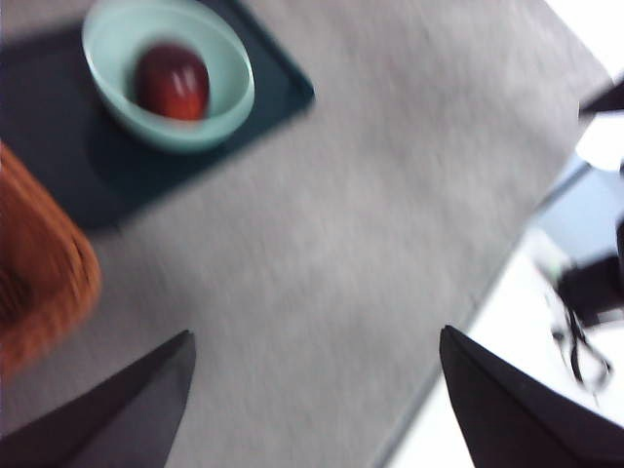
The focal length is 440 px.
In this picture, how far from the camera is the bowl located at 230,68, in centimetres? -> 38.6 centimetres
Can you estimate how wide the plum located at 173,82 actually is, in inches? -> 2.2 inches
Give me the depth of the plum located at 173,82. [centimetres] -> 33.8 centimetres
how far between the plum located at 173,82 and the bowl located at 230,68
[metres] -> 0.066 metres
